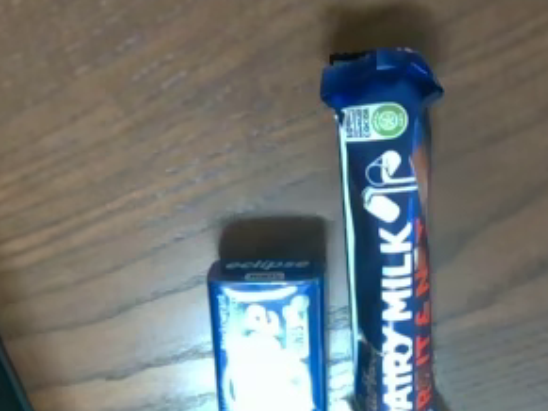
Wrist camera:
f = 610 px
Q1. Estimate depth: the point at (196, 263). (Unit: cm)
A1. The range from the camera to the point at (196, 263) is 22.3 centimetres.

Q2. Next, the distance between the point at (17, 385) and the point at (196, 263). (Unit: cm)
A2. The segment joining the point at (17, 385) and the point at (196, 263) has a length of 9.7 centimetres.

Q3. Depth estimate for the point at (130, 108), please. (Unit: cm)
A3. From the lens, the point at (130, 108) is about 21.2 centimetres away.

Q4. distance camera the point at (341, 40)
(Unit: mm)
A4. The point at (341, 40) lies at roughly 200 millimetres from the camera.

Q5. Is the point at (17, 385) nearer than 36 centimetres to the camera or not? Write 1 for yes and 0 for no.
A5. 1

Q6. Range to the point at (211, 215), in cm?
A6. The point at (211, 215) sits 21.8 centimetres from the camera.

